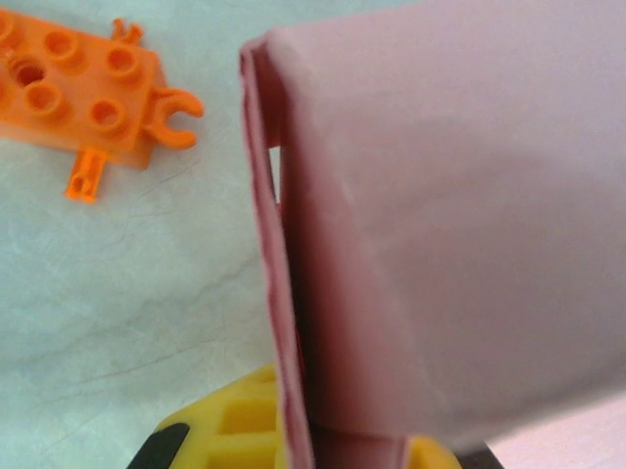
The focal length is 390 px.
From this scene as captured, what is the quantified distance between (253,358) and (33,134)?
0.093m

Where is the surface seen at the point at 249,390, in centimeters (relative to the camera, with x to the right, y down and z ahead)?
(-1.1, 3.0, 7.3)

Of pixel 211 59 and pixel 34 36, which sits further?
pixel 211 59

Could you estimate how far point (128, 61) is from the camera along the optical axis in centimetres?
10.8

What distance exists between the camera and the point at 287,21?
141 mm

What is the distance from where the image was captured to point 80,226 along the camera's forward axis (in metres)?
0.120

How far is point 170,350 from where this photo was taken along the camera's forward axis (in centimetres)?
12.2

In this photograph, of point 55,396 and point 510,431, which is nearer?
point 55,396

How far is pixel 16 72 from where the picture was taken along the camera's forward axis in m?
0.104

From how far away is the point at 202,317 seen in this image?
0.409ft

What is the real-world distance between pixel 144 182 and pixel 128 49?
4.0cm

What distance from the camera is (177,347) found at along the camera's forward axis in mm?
122

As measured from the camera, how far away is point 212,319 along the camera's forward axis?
0.410ft

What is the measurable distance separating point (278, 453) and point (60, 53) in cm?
11.6

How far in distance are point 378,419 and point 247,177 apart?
8.8 cm

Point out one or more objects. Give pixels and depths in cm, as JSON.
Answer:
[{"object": "orange brick", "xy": [83, 93], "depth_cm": 10.5}]

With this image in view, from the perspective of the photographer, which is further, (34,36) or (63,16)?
(63,16)

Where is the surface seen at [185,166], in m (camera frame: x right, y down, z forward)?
(-0.041, -0.023, 0.129)
